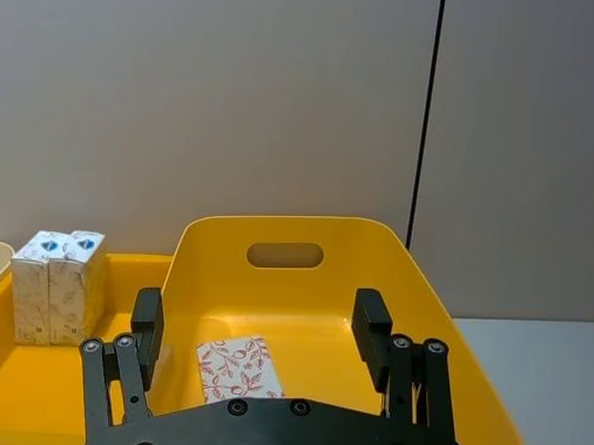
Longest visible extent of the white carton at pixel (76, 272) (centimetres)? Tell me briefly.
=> About 11 cm, I think.
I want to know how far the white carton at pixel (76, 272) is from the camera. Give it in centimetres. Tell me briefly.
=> Close to 42 cm.
